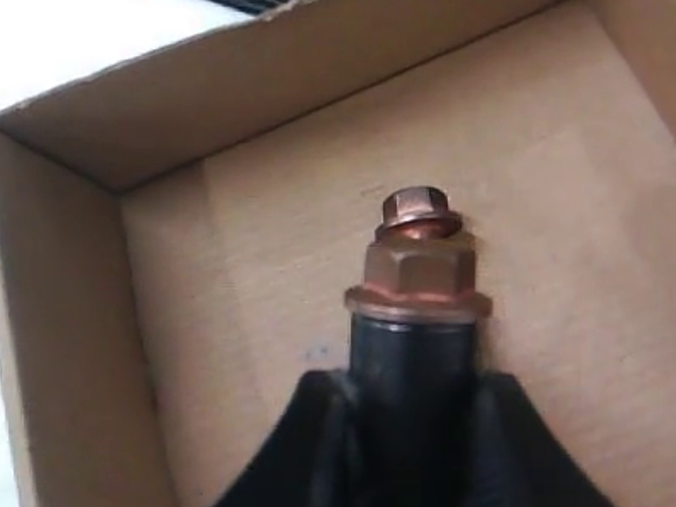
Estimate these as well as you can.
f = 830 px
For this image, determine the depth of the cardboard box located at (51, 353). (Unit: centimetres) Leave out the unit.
17.8

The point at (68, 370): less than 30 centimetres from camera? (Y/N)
Y

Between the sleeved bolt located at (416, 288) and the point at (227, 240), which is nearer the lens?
sleeved bolt located at (416, 288)

